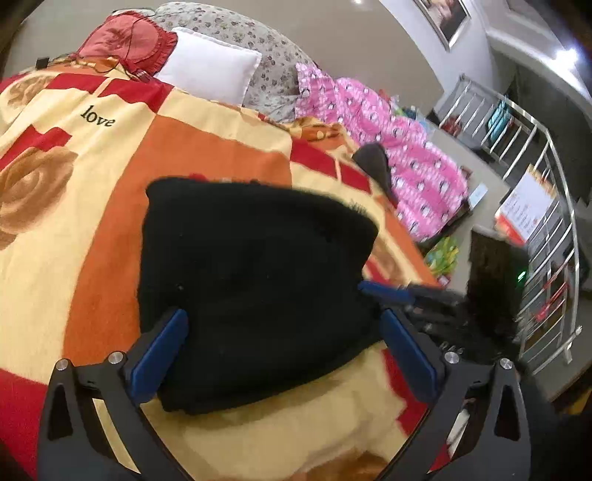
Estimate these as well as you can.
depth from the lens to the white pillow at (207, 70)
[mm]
Its depth is about 618 millimetres.
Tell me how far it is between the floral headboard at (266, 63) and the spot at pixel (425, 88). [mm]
Around 1691 millimetres.
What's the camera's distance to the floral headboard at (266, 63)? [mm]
Roughly 797 millimetres.
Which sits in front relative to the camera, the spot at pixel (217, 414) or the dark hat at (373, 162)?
That would be the spot at pixel (217, 414).
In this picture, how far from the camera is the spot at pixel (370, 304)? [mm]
The camera is 173 millimetres from the spot at pixel (370, 304).
